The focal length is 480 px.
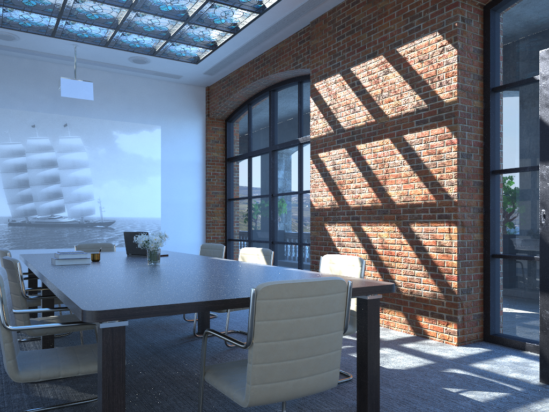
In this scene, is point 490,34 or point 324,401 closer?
point 324,401

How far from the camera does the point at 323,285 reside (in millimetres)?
2184

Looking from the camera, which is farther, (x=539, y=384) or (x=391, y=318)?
(x=391, y=318)

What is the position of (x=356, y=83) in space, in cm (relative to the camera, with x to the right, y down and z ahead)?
(100, -173, 581)

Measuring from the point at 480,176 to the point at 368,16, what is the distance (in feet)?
7.74

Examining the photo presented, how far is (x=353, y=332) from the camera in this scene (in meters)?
3.57

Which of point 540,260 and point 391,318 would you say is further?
point 391,318

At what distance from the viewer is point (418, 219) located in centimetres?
498

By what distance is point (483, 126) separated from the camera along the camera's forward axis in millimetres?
4766

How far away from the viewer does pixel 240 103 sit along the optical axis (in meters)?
9.22

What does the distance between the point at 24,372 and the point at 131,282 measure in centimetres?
74

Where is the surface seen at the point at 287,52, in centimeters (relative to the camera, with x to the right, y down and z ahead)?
(20, -261, 719)

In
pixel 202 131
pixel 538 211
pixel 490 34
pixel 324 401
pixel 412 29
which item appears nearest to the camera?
pixel 324 401

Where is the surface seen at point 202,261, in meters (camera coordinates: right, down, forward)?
(-0.71, 0.36, 4.65)

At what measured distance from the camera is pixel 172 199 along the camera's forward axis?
9.44 metres

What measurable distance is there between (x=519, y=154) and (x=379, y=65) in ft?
6.13

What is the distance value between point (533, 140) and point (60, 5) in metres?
5.84

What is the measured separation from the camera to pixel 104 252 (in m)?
6.19

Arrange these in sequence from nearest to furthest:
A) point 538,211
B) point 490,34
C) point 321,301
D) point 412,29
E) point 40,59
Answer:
point 321,301 < point 538,211 < point 490,34 < point 412,29 < point 40,59

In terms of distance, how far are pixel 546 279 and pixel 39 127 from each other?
26.1 feet

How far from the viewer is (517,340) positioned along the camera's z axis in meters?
4.47

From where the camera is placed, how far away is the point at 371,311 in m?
2.88

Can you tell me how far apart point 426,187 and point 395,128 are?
81cm
